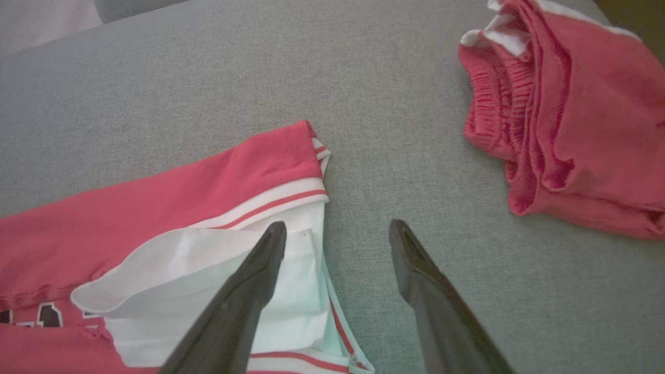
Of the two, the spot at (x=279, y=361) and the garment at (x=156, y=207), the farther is the garment at (x=156, y=207).
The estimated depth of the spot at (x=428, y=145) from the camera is 18.6 cm.
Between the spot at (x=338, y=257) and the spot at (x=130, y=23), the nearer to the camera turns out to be the spot at (x=338, y=257).
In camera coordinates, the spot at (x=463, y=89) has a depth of 19.7 cm.
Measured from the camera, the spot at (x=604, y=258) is 15.7 cm away.
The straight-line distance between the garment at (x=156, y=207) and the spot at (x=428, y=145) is 20.3 cm.
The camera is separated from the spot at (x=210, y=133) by 20.5 cm.
